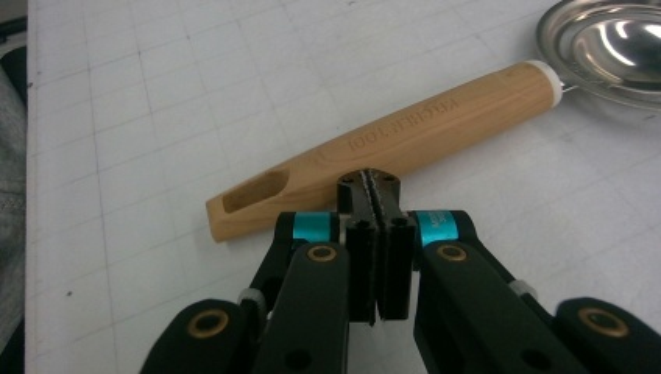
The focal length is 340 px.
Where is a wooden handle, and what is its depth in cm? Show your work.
Pixel: (390, 147)
Edges: (210, 221), (557, 78)
Apparent size = sqrt((557 - 210)**2 + (221 - 78)**2) = 375 px
Physical size ~ 13.0 cm
Depth = focal length * physical size / apparent size = 340 * 13.0 / 375 = 11.8 cm
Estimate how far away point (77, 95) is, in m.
0.15
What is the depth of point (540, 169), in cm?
11.7
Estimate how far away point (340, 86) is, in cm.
14.0
